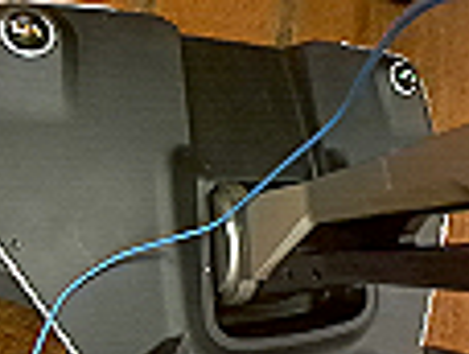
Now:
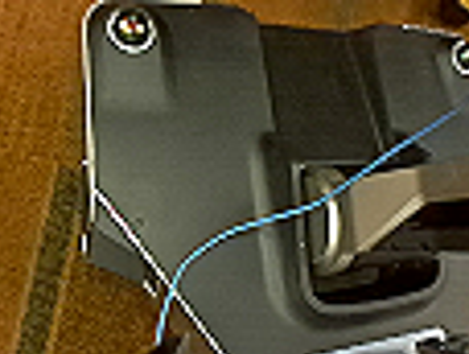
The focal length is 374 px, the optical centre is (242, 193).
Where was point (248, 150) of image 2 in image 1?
[157, 165]
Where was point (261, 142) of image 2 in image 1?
[172, 156]
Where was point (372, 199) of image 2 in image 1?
[265, 219]
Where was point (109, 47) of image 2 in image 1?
[1, 50]
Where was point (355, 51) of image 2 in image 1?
[290, 67]
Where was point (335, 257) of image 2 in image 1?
[236, 284]
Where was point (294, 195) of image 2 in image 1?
[198, 214]
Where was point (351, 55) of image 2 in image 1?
[286, 72]
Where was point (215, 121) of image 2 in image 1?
[121, 133]
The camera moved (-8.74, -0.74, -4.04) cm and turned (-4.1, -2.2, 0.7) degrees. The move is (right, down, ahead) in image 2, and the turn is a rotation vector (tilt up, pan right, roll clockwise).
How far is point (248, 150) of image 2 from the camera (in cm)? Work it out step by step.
Match in image 1: (157, 165)
Lens distortion: small
Corrected for the turn = (157, 165) rotated by (4.1, 2.2, -0.7) degrees = (171, 139)
Disparity in x = 171 - 248 = -77 px
Pixels from centre = 171 - 242 = -71 px
Depth = (focal length · move right - pixels from centre · move ahead) / disparity = (374 · (-8.74) - (-71) · (-4.04)) / (-77) = (-3268.76 - 286.84) / (-77) = -3555.6 / (-77) = 46.2 cm
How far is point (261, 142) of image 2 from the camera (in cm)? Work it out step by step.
Match in image 1: (172, 156)
Lens distortion: small
Corrected for the turn = (172, 156) rotated by (4.1, 2.2, -0.7) degrees = (186, 130)
Disparity in x = 186 - 261 = -75 px
Pixels from centre = 186 - 242 = -56 px
Depth = (focal length · move right - pixels from centre · move ahead) / disparity = (374 · (-8.74) - (-56) · (-4.04)) / (-75) = (-3268.76 - 226.24) / (-75) = -3495 / (-75) = 46.6 cm
